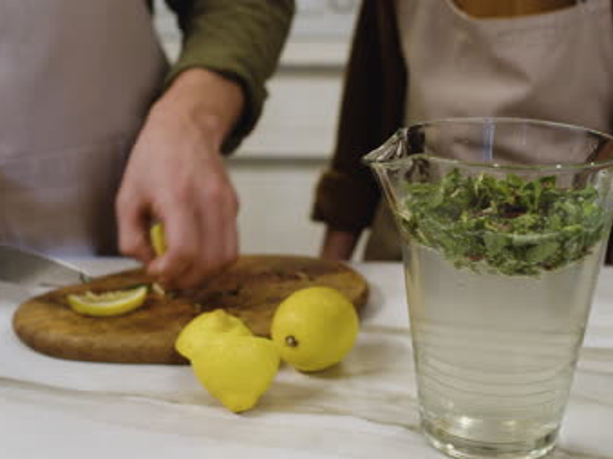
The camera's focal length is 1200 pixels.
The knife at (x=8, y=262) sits 107.4 centimetres from the camera.
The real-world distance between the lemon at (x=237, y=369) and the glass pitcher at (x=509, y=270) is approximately 21.1 centimetres.
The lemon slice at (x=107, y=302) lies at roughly 103.6 centimetres from the camera.
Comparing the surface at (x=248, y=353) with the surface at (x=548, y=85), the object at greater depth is the surface at (x=548, y=85).
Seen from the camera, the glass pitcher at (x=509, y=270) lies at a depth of 74.1 centimetres.
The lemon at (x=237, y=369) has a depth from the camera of 83.7 centimetres.
